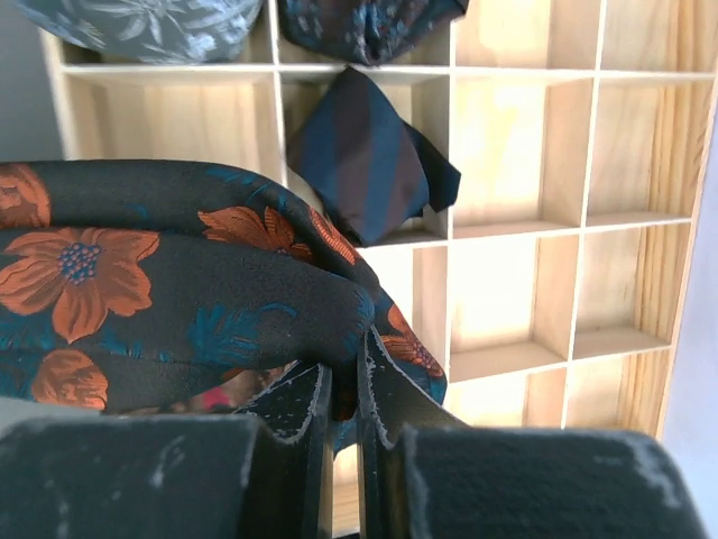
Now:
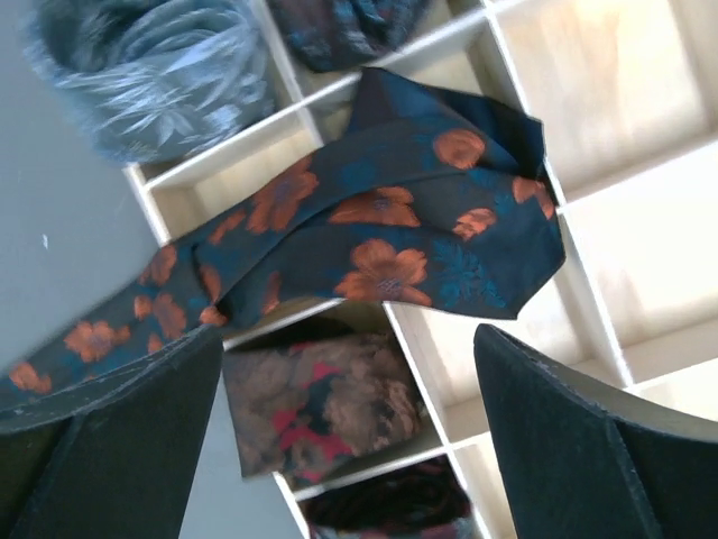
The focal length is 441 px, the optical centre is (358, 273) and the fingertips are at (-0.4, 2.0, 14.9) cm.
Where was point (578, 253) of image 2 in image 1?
[446, 277]
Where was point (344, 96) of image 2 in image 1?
[310, 77]
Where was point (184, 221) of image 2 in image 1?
[86, 118]
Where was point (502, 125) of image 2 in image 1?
[426, 160]
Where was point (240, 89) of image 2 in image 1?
[230, 28]
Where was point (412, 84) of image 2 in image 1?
[386, 99]
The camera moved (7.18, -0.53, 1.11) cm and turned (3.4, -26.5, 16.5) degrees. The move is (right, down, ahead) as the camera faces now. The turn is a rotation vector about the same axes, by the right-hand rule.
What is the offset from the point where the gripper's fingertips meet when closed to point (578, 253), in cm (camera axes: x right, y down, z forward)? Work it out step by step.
Match in image 1: (446, 277)
Lens distortion: small
With the camera's turn undone = (446, 277) rotated by (-3.4, 26.5, -16.5) degrees = (697, 242)
Parallax in x = 697 - 578 = 119 px
Pixels from centre = 697 - 358 = 339 px
Depth = (focal length * move right - pixels from centre * move ahead) / parallax = (441 * 7.18 - 339 * 1.11) / 119 = (3166.38 - 376.29) / 119 = 2790.09 / 119 = 23.4 cm
Right of the camera = (x - centre x) * depth / focal length = (578 - 358) * 23.4 / 441 = 11.7 cm
Down from the camera = (y - centre y) * depth / focal length = (253 - 273) * 23.4 / 441 = -1.1 cm
From the fingertips = (right, down, depth) - fingertips = (11.7, -1.1, 23.4) - (-0.4, 2.0, 14.9) = (12.1, -3.1, 8.5) cm
Is that point where the fingertips would close? no
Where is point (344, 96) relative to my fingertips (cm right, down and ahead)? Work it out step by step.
Match in image 1: (310, 77)
Lens distortion: small
With the camera's turn undone = (310, 77) rotated by (-3.4, 26.5, -16.5) degrees = (464, 94)
Parallax in x = 464 - 344 = 120 px
Pixels from centre = 464 - 358 = 106 px
Depth = (focal length * move right - pixels from centre * move ahead) / parallax = (441 * 7.18 - 106 * 1.11) / 120 = (3166.38 - 117.66) / 120 = 3048.72 / 120 = 25.4 cm
Right of the camera = (x - centre x) * depth / focal length = (344 - 358) * 25.4 / 441 = -0.8 cm
Down from the camera = (y - centre y) * depth / focal length = (96 - 273) * 25.4 / 441 = -10.2 cm
From the fingertips = (right, down, depth) - fingertips = (-0.8, -10.2, 25.4) - (-0.4, 2.0, 14.9) = (-0.4, -12.2, 10.5) cm
Is that point where the fingertips would close? no
